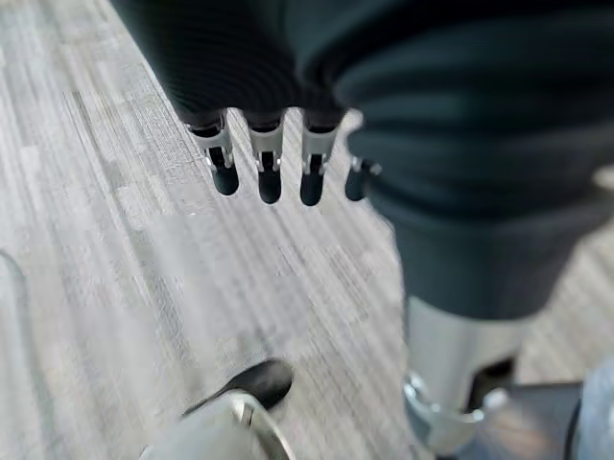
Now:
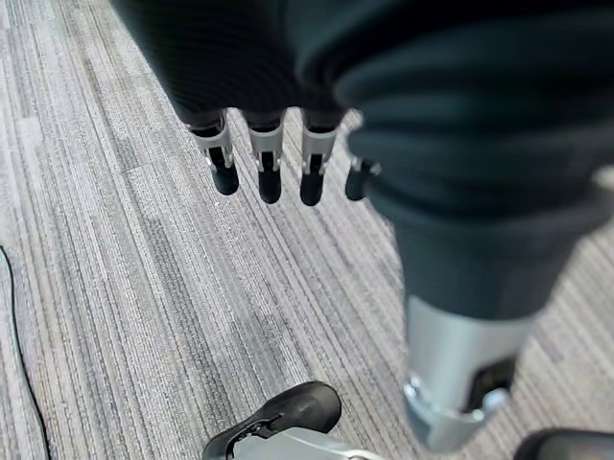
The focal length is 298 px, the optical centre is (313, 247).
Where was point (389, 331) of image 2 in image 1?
[340, 317]
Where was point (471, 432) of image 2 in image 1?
on the gripper
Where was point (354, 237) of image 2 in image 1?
[312, 239]
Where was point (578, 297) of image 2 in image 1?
hidden
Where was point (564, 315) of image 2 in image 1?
hidden
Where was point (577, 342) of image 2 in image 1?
hidden
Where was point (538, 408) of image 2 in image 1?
hidden
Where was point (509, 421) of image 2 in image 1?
hidden
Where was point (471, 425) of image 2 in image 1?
on the gripper
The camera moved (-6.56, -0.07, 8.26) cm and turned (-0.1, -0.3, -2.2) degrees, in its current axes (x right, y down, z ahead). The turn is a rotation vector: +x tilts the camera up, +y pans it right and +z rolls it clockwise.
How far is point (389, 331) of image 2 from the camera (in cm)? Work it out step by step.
Match in image 1: (340, 317)
Lens distortion: small
Without the rotation = (340, 317) rotated by (0.1, 0.3, 2.2) degrees = (339, 317)
Parallax in x = 339 - 389 = -50 px
Pixels from centre = 339 - 313 = 26 px
Depth = (focal length * move right - pixels from centre * move ahead) / parallax = (298 * (-6.56) - 26 * 8.26) / (-50) = (-1954.88 - 214.76) / (-50) = -2169.64 / (-50) = 43.4 cm
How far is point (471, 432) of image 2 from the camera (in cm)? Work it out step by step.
Match in image 1: it moves with the camera, so can't triangulate
Depth ≈ 10.6 cm
